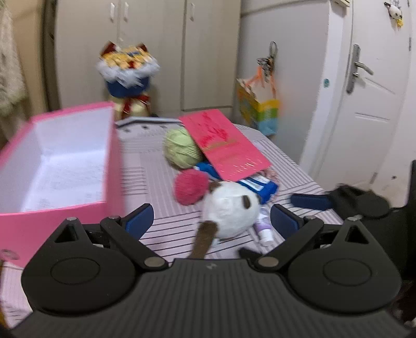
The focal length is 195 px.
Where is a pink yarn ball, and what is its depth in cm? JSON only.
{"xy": [191, 189], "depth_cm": 28.2}
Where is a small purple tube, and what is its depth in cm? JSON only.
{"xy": [264, 229], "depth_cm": 24.0}
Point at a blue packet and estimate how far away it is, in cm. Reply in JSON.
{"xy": [260, 187], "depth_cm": 27.9}
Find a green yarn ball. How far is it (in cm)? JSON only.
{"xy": [181, 148], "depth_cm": 33.5}
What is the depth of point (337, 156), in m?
0.82
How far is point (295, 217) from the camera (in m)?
0.10
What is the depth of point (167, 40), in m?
0.87
